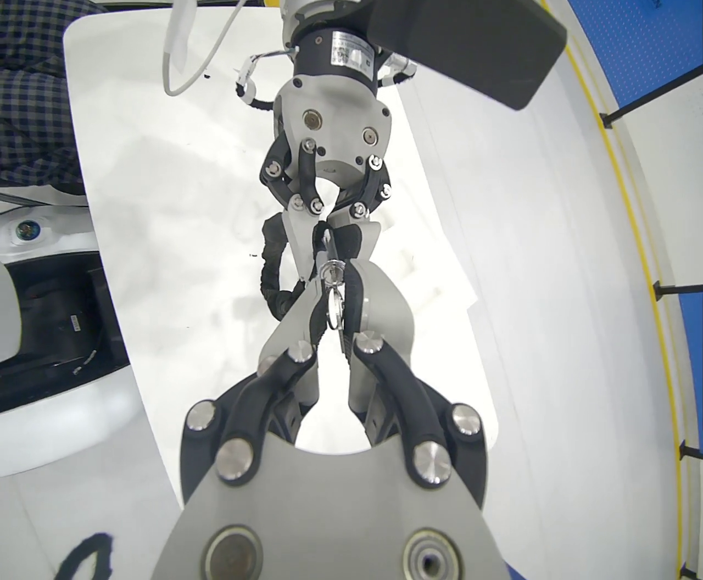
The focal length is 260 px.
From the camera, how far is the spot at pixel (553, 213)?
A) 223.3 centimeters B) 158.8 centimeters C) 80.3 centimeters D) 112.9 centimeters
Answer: B
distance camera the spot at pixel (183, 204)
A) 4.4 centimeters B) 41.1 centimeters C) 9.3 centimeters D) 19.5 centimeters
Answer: B
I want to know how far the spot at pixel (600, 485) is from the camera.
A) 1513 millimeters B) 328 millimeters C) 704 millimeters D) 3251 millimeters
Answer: A
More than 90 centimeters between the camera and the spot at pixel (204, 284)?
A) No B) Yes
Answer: A
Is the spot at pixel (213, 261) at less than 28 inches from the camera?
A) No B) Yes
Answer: B
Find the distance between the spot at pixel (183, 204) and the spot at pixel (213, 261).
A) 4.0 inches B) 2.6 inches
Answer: A
